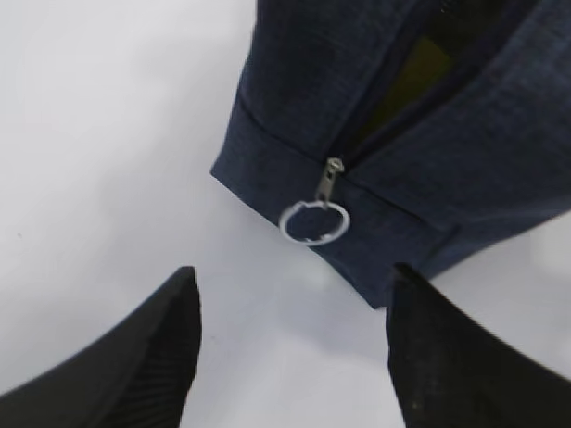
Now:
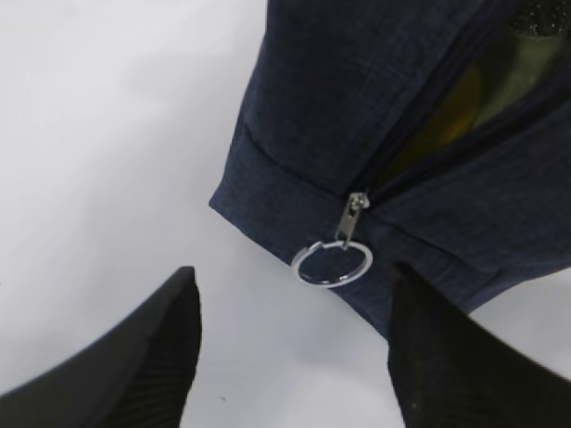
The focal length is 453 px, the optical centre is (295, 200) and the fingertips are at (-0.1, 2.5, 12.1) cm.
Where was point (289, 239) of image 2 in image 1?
[278, 202]
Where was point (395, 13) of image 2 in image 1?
out of view
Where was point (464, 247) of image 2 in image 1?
[422, 207]
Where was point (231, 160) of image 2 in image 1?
[229, 130]
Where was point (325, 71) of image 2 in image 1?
[305, 51]
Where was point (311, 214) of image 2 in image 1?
[296, 177]
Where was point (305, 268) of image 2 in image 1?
[290, 226]
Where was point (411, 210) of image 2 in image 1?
[376, 174]
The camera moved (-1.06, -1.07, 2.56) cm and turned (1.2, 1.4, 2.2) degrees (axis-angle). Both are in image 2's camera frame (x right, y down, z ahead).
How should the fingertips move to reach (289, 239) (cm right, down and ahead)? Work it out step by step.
Same point in image 1: (278, 202)
Lens distortion: small
Without the rotation = (278, 202) rotated by (-1.2, -1.4, -2.2) degrees = (267, 212)
Parallax in y = 212 - 239 = -27 px
Pixels from centre = 212 - 200 = 12 px
Depth = (focal length * move down - pixels from centre * move ahead) / parallax = (453 * (-1.07) - 12 * 2.56) / (-27) = (-484.71 - 30.72) / (-27) = -515.43 / (-27) = 19.1 cm
Right of the camera = (x - centre x) * depth / focal length = (289 - 295) * 19.1 / 453 = -0.3 cm
Down from the camera = (y - centre y) * depth / focal length = (239 - 200) * 19.1 / 453 = 1.6 cm
Offset = (right, down, depth) - fingertips = (-0.3, 1.6, 19.1) - (-0.1, 2.5, 12.1) = (-0.2, -0.9, 7.0) cm
Would the fingertips close on that exact spot? no
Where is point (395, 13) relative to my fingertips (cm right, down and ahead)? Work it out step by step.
Same point in image 1: out of view, so can't triangulate
Estimated depth ~ 10.2 cm
Right of the camera = (x - centre x) * depth / focal length = (395 - 295) * 10.2 / 453 = 2.3 cm
Down from the camera = (y - centre y) * depth / focal length = (13 - 200) * 10.2 / 453 = -4.2 cm
Offset = (right, down, depth) - fingertips = (2.3, -4.2, 10.2) - (-0.1, 2.5, 12.1) = (2.4, -6.7, -1.9) cm
Would the fingertips close on that exact spot? no
